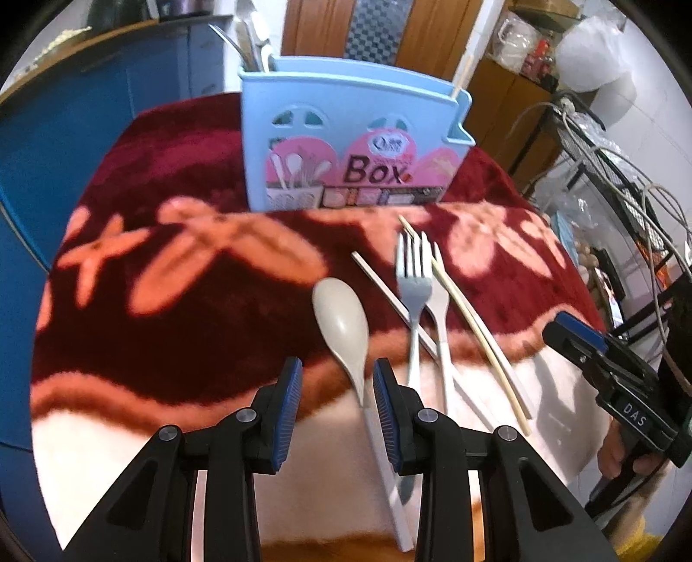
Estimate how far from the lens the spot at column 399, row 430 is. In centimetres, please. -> 7.3cm
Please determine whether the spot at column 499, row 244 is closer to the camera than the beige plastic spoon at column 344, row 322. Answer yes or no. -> No
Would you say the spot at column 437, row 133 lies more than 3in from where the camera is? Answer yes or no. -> Yes
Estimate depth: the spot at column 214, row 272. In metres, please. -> 0.157m
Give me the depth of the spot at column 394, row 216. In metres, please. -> 0.213m
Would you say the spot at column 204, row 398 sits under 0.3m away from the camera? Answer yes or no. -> Yes
